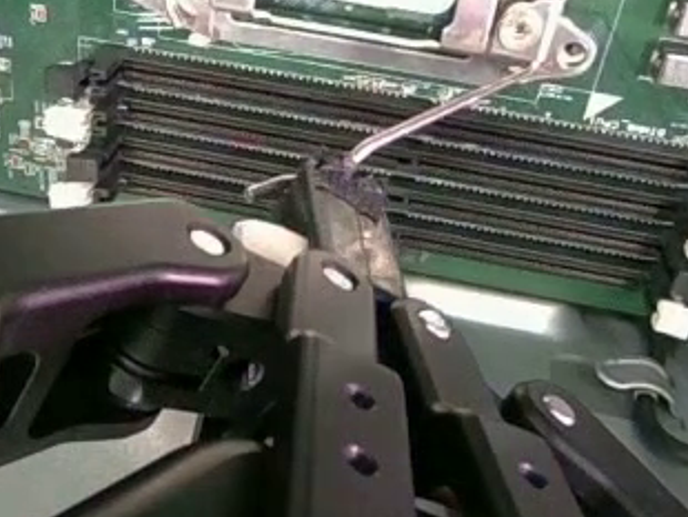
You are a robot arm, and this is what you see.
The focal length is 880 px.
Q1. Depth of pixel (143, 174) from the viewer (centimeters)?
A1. 21.5 cm.

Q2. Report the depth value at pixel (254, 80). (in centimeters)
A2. 19.9 cm.

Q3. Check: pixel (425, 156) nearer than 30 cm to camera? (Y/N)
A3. Y.

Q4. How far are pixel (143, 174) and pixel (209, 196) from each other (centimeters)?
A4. 1.7 cm.

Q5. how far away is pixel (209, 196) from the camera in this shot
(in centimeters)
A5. 21.7 cm.

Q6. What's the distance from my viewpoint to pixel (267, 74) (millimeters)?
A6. 199 mm.

